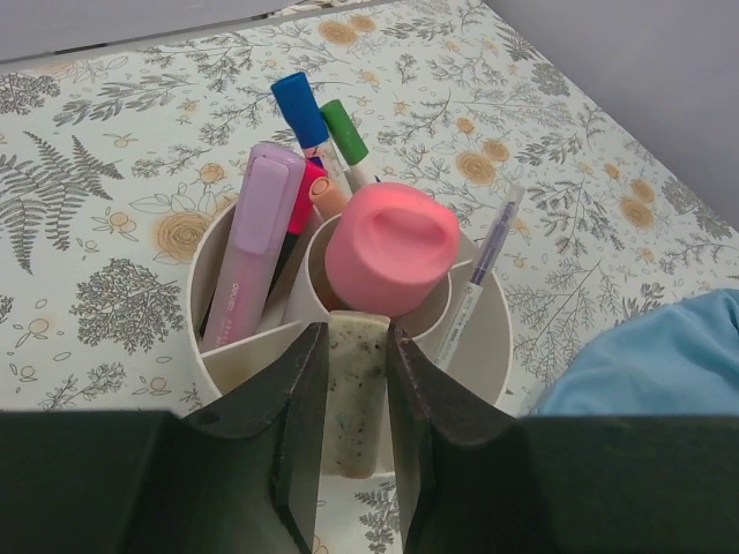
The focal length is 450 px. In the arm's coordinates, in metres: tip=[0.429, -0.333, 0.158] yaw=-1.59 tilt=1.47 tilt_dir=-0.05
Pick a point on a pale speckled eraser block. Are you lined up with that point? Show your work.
Pale speckled eraser block: pixel (358, 335)
Going straight down, the gripper lands at: (356, 335)
Error right in the image ~ -0.001 m
Error up in the image ~ -0.002 m
Image right, in the arm's axes = (cos(yaw), sin(yaw)) = (cos(-1.59), sin(-1.59)) = (-0.019, -1.000)
Image up, in the arm's axes = (-sin(yaw), cos(yaw)) = (1.000, -0.019)
Move = error right * image right + error up * image up = -0.001 * (-0.019, -1.000) + (-0.002) * (1.000, -0.019) = (-0.002, 0.001) m
Goal = tip + move = (0.429, -0.333) + (-0.002, 0.001) = (0.427, -0.332) m
Distance to move = sqrt((-0.002)**2 + 0.001**2) = 0.002 m
Lined up (within 0.02 m)? 0.002 < 0.02, so yes
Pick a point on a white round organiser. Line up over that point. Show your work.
White round organiser: pixel (480, 364)
Going straight down, the gripper lands at: (356, 335)
Error right in the image ~ 0.081 m
Error up in the image ~ 0.024 m, after correcting for the viewing angle (in raw pixels, the point is below the landing spot)
Image right, in the arm's axes = (cos(yaw), sin(yaw)) = (cos(-1.59), sin(-1.59)) = (-0.019, -1.000)
Image up, in the arm's axes = (-sin(yaw), cos(yaw)) = (1.000, -0.019)
Move = error right * image right + error up * image up = 0.081 * (-0.019, -1.000) + 0.024 * (1.000, -0.019) = (0.022, -0.081) m
Goal = tip + move = (0.429, -0.333) + (0.022, -0.081) = (0.451, -0.414) m
Distance to move = sqrt(0.022**2 + (-0.081)**2) = 0.084 m
Lined up before moving (within 0.02 m)? 0.084 >= 0.02, so no
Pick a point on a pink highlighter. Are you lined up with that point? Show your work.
Pink highlighter: pixel (273, 178)
Going straight down, the gripper lands at: (356, 335)
Error right in the image ~ -0.035 m
Error up in the image ~ 0.056 m
Image right, in the arm's axes = (cos(yaw), sin(yaw)) = (cos(-1.59), sin(-1.59)) = (-0.019, -1.000)
Image up, in the arm's axes = (-sin(yaw), cos(yaw)) = (1.000, -0.019)
Move = error right * image right + error up * image up = -0.035 * (-0.019, -1.000) + 0.056 * (1.000, -0.019) = (0.057, 0.034) m
Goal = tip + move = (0.429, -0.333) + (0.057, 0.034) = (0.486, -0.299) m
Distance to move = sqrt(0.057**2 + 0.034**2) = 0.066 m
Lined up (within 0.02 m)? 0.066 >= 0.02, so no
